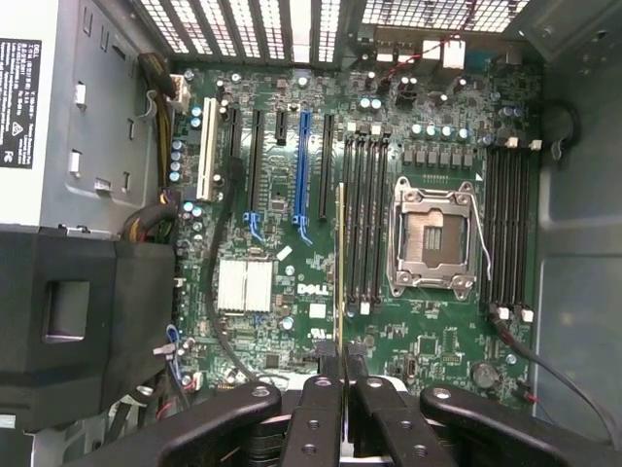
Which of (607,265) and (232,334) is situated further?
(232,334)

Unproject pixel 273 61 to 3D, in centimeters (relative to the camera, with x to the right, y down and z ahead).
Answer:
(-3.1, -15.2, 32.9)

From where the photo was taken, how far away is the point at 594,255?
0.268 meters

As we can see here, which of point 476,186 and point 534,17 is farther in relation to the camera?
point 476,186

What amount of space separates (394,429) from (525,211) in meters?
0.305

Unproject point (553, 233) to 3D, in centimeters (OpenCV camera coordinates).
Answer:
(20.2, -0.4, 31.4)

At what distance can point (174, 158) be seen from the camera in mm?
326

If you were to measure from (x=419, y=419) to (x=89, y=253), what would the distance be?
0.612 ft

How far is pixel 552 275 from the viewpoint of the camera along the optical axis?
0.311m

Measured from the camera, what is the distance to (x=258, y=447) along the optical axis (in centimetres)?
9.6

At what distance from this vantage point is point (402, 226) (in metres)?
0.330

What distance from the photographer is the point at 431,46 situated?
1.018 ft

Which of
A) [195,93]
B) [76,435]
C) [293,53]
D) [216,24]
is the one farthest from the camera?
[195,93]

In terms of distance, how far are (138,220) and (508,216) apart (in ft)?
0.978

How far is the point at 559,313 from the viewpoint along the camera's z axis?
30.0 cm

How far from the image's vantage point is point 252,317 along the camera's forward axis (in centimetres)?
32.8

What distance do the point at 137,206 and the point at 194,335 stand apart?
11.8 centimetres

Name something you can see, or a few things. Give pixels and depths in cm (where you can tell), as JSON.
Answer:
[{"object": "motherboard", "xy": [281, 331], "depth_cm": 32.9}, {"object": "ram", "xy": [340, 262]}, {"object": "empty processor socket", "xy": [434, 238], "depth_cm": 32.9}]
